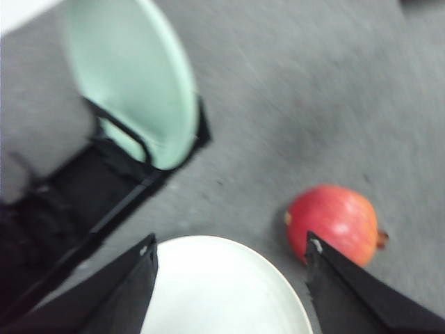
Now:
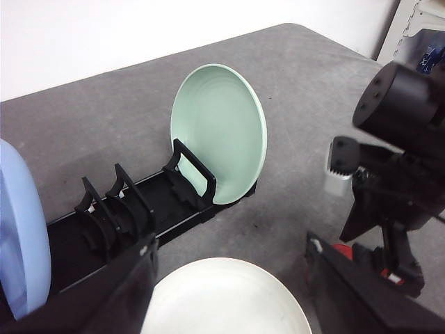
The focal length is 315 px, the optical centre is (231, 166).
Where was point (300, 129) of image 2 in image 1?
[257, 41]
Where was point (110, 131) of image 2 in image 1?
[22, 108]
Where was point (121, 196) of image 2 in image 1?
[43, 190]
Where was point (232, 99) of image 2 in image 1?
[134, 23]
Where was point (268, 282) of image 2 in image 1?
[240, 255]
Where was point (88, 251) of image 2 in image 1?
[17, 269]
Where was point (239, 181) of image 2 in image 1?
[179, 136]
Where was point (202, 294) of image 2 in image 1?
[164, 288]
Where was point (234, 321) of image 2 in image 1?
[209, 310]
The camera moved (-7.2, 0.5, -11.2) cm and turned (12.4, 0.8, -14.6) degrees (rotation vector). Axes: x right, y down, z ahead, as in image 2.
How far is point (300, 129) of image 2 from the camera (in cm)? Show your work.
Same point in image 1: (257, 41)
Lens distortion: small
Without the rotation = (257, 41) rotated by (-12.4, -0.8, 14.6) degrees = (272, 123)
Shift in x = 272 - 300 = -28 px
Pixels from centre = 272 - 231 = 41 px
Depth = (focal length * move right - pixels from centre * move ahead) / shift = (315 * (-7.2) - 41 * (-11.2)) / (-28) = (-2268 - (-459.2)) / (-28) = -1808.8 / (-28) = 64.6 cm
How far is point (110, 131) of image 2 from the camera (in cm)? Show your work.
Same point in image 1: (22, 108)
Lens distortion: small
Without the rotation = (22, 108) rotated by (-12.4, -0.8, 14.6) degrees = (35, 126)
Shift in x = 35 - 110 = -75 px
Pixels from centre = 35 - 231 = -196 px
Depth = (focal length * move right - pixels from centre * move ahead) / shift = (315 * (-7.2) - (-196) * (-11.2)) / (-75) = (-2268 - 2195.2) / (-75) = -4463.2 / (-75) = 59.5 cm
